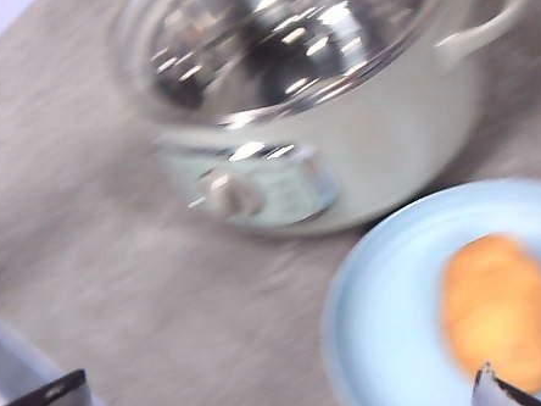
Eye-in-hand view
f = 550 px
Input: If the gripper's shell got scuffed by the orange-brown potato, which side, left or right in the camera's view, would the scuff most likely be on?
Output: right
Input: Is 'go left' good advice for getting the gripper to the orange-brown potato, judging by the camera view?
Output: no
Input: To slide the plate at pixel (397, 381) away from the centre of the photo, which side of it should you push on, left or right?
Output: left
